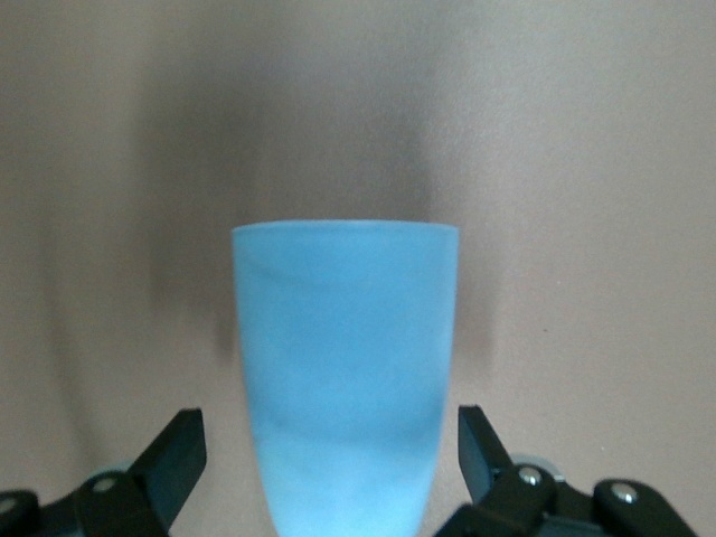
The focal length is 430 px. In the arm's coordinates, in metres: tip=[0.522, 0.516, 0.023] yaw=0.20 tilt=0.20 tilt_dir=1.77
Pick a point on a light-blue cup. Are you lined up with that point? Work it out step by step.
Light-blue cup: at (347, 301)
Spot straight below the gripper: (332, 427)
Offset right in the image ≈ 0.007 m
Offset up in the image ≈ 0.048 m
Image right, in the arm's axes = (cos(yaw), sin(yaw)) = (cos(0.20), sin(0.20)) = (0.980, 0.199)
Image up, in the arm's axes = (-sin(yaw), cos(yaw)) = (-0.199, 0.980)
Move = offset right · image right + offset up · image up = 0.007 · (0.980, 0.199) + 0.048 · (-0.199, 0.980) = (-0.003, 0.048) m
New position = tip + move = (0.522, 0.516) + (-0.003, 0.048) = (0.519, 0.564) m
Length of the move = √((-0.003)² + 0.048²) = 0.048 m
Lined up (within 0.02 m)? 0.048 ≥ 0.02, so no
